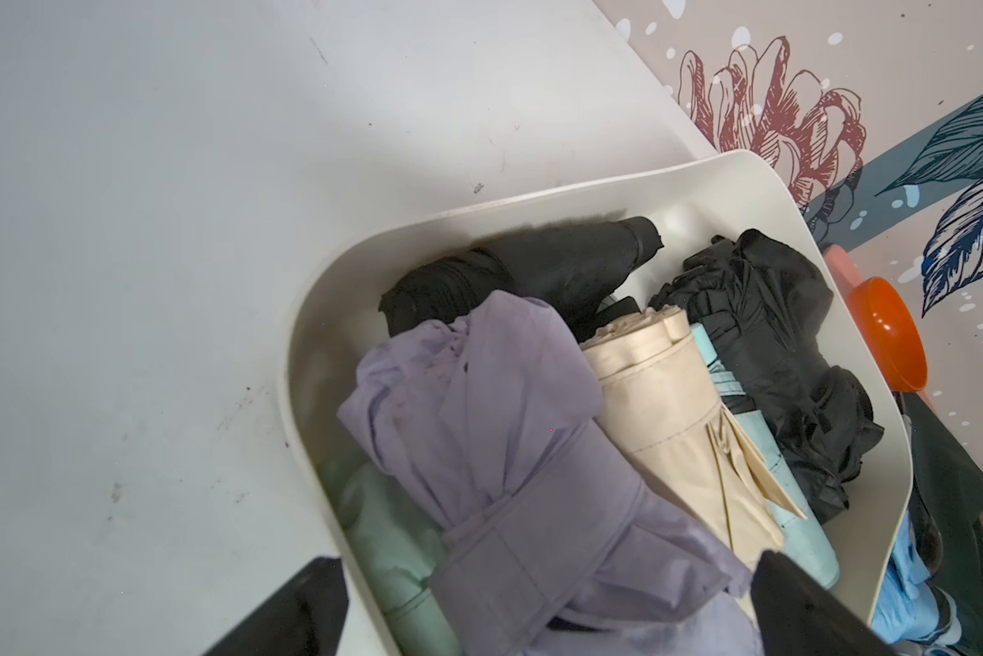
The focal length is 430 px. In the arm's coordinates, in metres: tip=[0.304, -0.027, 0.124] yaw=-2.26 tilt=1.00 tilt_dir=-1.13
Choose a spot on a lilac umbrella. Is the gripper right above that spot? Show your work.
Lilac umbrella: pixel (522, 485)
Spot straight below the gripper: (499, 564)
Error right in the picture ≈ 0.004 m
Error up in the picture ≈ 0.019 m
Picture right, in the arm's axes = (cos(yaw), sin(yaw)) = (cos(-2.26), sin(-2.26)) = (-0.636, -0.772)
Picture up, in the arm's axes = (-sin(yaw), cos(yaw)) = (0.772, -0.636)
Move = error right * picture right + error up * picture up = 0.004 * (-0.636, -0.772) + 0.019 * (0.772, -0.636) = (0.012, -0.015) m
New position = tip + move = (0.304, -0.027) + (0.012, -0.015) = (0.316, -0.042) m
Length of the move = sqrt(0.012^2 + (-0.015)^2) = 0.019 m
Lined up (within 0.02 m)? 0.019 < 0.02, so yes
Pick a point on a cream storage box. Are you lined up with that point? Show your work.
Cream storage box: pixel (319, 300)
Spot straight below the gripper: (499, 564)
Error right in the picture ≈ -0.053 m
Error up in the picture ≈ 0.068 m
Picture right, in the arm's axes = (cos(yaw), sin(yaw)) = (cos(-2.26), sin(-2.26)) = (-0.636, -0.772)
Picture up, in the arm's axes = (-sin(yaw), cos(yaw)) = (0.772, -0.636)
Move = error right * picture right + error up * picture up = -0.053 * (-0.636, -0.772) + 0.068 * (0.772, -0.636) = (0.086, -0.002) m
New position = tip + move = (0.304, -0.027) + (0.086, -0.002) = (0.390, -0.029) m
Length of the move = sqrt(0.086^2 + (-0.002)^2) = 0.086 m
Lined up (within 0.02 m)? 0.086 >= 0.02, so no
